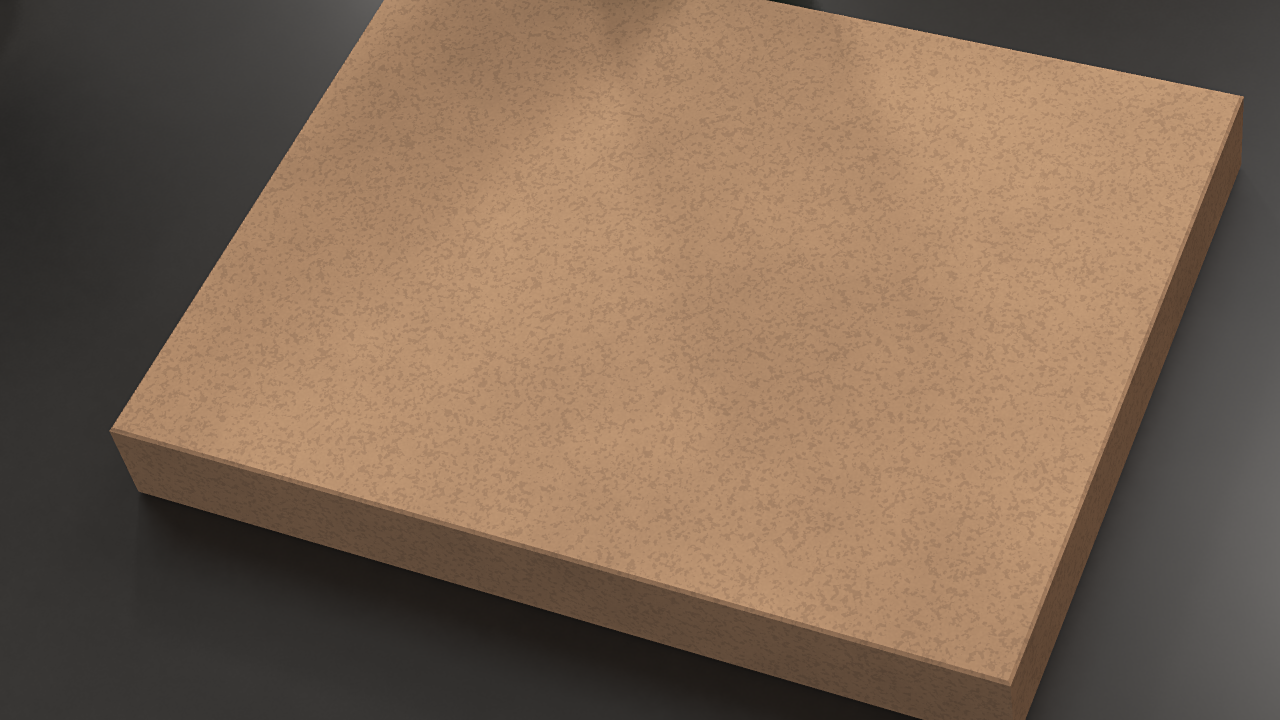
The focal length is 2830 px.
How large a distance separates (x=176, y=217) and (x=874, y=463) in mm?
231

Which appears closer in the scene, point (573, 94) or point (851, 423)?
point (851, 423)

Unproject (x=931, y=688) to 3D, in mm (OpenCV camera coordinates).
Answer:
(67, 75, 647)

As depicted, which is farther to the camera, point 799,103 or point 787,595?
point 799,103

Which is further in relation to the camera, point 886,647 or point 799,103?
point 799,103

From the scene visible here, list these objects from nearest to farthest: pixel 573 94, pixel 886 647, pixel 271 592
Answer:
1. pixel 886 647
2. pixel 271 592
3. pixel 573 94

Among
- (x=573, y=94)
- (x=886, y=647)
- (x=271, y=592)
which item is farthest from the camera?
(x=573, y=94)

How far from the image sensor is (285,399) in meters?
0.712

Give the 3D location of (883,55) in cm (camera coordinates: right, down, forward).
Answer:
(6.5, -8.1, 75.6)

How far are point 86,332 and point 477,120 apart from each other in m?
0.122

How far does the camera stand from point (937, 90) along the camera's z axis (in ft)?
2.445

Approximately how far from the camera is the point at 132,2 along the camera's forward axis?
2.794ft

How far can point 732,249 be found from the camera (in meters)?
0.722

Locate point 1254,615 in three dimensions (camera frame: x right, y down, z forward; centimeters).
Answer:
(14.4, 6.0, 66.6)

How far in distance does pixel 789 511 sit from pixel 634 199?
10.9cm

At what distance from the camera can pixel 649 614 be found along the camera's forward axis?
67.4 cm

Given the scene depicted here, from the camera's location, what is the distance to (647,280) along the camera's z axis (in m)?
0.719

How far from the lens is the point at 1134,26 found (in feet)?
2.585

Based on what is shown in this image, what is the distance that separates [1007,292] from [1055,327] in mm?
16

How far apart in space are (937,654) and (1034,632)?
0.023 m

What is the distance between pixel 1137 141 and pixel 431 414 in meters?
0.193

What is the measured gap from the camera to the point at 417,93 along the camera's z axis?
772 millimetres

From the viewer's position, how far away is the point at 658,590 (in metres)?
0.663
